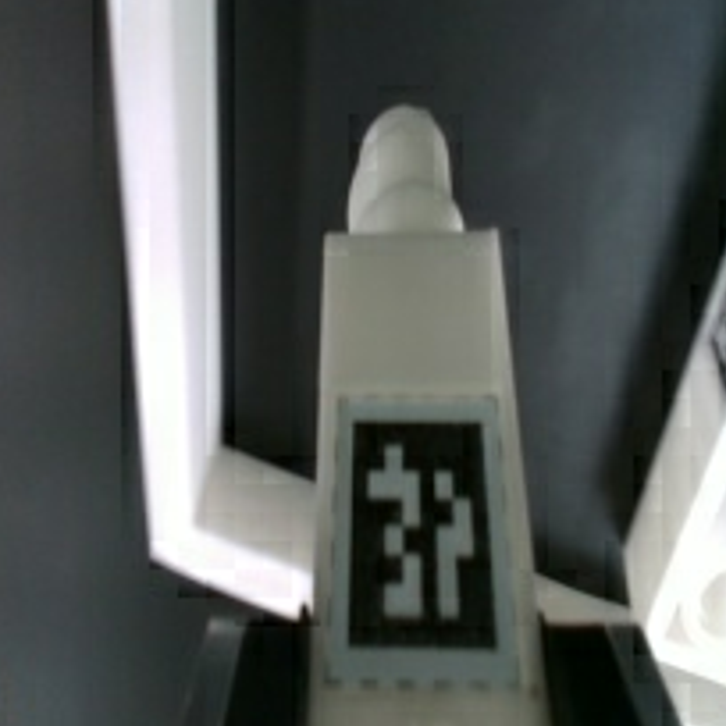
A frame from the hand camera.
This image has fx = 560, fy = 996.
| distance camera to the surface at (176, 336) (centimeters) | 21.5 |
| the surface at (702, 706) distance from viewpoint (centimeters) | 24.0 |
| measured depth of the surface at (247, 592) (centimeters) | 25.3 |
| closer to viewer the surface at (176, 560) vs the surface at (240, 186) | surface at (240, 186) |
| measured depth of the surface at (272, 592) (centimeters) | 25.0 |
